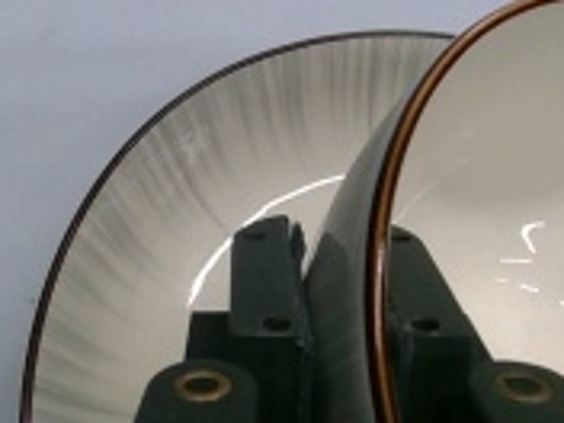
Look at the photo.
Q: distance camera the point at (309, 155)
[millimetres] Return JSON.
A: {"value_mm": 172}
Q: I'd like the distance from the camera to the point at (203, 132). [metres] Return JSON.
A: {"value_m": 0.153}
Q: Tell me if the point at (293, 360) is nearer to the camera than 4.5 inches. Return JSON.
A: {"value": true}
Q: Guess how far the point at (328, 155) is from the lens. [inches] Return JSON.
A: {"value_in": 6.9}
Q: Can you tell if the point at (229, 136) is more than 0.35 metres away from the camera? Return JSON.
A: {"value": false}
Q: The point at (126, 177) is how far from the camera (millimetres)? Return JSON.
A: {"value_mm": 137}
